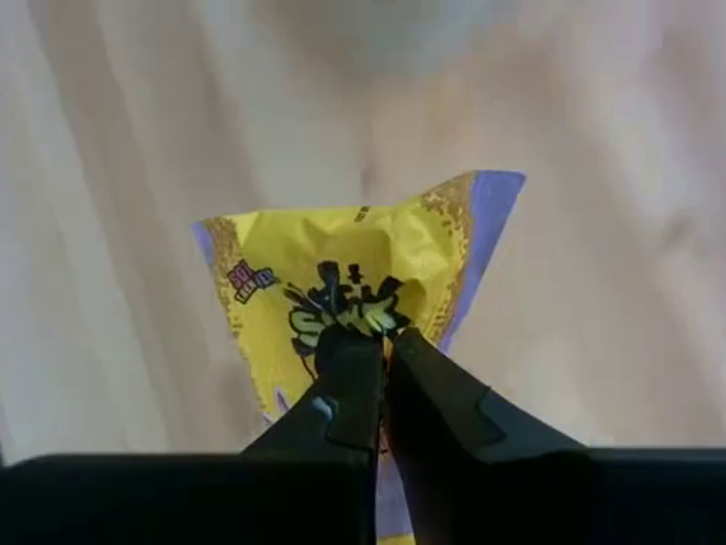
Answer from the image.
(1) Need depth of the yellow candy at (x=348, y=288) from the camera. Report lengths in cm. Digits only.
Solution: 10.8
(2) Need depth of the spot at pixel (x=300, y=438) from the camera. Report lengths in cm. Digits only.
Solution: 6.1
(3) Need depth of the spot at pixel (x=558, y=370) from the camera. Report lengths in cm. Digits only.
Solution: 19.2
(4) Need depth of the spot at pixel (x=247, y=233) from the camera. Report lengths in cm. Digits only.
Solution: 11.1
